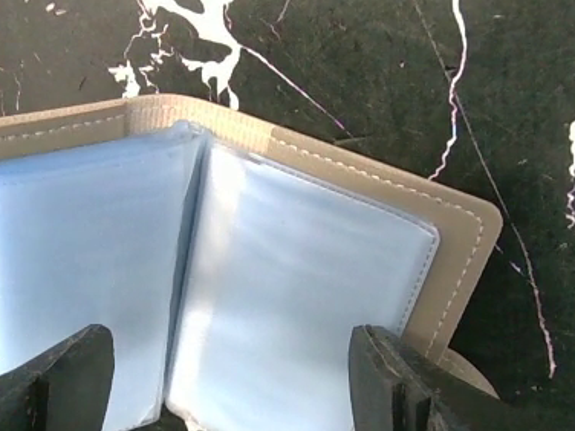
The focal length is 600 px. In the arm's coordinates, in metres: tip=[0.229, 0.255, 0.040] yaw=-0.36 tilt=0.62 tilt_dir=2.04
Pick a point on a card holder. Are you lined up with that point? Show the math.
Card holder: pixel (193, 286)
Where the gripper would land if lowered straight down: (253, 311)
Error right in the image ~ -0.018 m
Error up in the image ~ 0.003 m
Image right, in the arm's axes = (cos(yaw), sin(yaw)) = (cos(-0.36), sin(-0.36)) = (0.936, -0.352)
Image up, in the arm's axes = (-sin(yaw), cos(yaw)) = (0.352, 0.936)
Move = error right * image right + error up * image up = -0.018 * (0.936, -0.352) + 0.003 * (0.352, 0.936) = (-0.016, 0.009) m
Target = tip + move = (0.229, 0.255) + (-0.016, 0.009) = (0.213, 0.264) m
Distance to move = sqrt((-0.016)**2 + 0.009**2) = 0.018 m
Lined up (within 0.02 m)? 0.018 < 0.02, so yes
